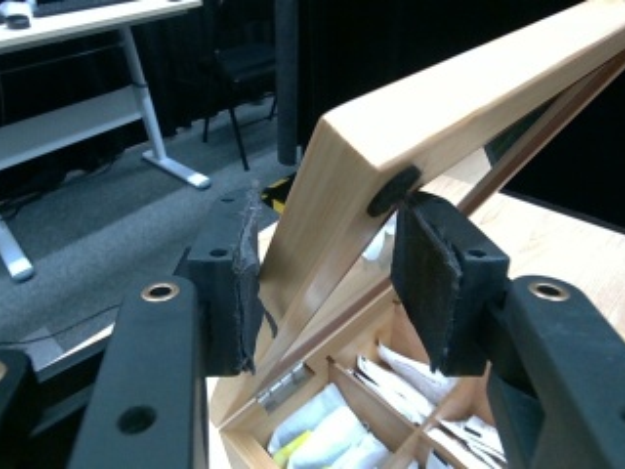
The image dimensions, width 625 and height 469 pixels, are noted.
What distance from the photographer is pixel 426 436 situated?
0.23 m

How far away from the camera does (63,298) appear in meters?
1.36

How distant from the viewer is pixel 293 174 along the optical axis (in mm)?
1887

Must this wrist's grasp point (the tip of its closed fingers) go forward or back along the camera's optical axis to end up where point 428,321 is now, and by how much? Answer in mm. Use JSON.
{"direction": "back", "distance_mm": 21}

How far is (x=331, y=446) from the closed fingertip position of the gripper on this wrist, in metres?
0.19

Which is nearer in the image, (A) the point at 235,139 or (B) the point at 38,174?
(B) the point at 38,174

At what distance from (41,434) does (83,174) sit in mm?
2271

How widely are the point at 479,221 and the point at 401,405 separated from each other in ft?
0.99

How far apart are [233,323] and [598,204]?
1.879ft

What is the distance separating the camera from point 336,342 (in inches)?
11.13

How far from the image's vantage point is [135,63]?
1.79 m

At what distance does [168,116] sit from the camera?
2250 millimetres

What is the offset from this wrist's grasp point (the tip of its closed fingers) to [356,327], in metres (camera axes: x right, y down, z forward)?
(0.024, 0.062, 0.180)

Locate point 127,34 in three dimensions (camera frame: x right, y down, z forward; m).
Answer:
(-0.760, -0.824, 1.710)

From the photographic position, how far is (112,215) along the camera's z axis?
5.688 feet

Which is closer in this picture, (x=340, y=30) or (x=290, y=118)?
(x=340, y=30)

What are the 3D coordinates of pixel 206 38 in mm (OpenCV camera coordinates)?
(-548, -1009, 2153)

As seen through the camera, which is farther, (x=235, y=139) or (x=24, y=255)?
(x=235, y=139)

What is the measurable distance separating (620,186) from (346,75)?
1.00 meters

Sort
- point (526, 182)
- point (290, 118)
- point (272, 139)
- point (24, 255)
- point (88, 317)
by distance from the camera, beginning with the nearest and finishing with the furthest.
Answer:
point (526, 182) < point (88, 317) < point (290, 118) < point (24, 255) < point (272, 139)

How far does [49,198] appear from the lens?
1.86 meters

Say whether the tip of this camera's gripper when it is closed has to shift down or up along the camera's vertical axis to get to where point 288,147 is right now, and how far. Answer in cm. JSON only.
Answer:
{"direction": "up", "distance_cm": 31.3}

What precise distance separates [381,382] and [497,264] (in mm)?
228

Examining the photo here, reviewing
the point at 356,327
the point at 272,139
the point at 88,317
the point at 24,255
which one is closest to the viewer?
the point at 356,327

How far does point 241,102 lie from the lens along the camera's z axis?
2.54 metres

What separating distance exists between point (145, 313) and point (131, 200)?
6.329ft

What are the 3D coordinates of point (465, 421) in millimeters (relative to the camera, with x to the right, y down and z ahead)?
(98, 119, 273)
